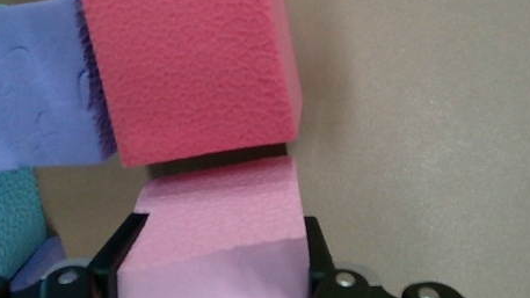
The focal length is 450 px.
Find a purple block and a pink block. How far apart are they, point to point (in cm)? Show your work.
Purple block: pixel (9, 82), depth: about 15.2 cm
Pink block: pixel (212, 263), depth: about 12.4 cm
Difference across the image: about 8.7 cm
Depth difference = 15.2 - 12.4 = 2.8 cm
Total distance = sqrt(difference across the image^2 + depth difference^2) = sqrt(8.7^2 + 2.8^2) = 9.1 cm
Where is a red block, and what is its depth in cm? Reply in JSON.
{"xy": [193, 60], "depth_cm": 14.0}
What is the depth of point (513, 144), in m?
0.186
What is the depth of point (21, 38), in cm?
14.9
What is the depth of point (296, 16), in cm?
19.1
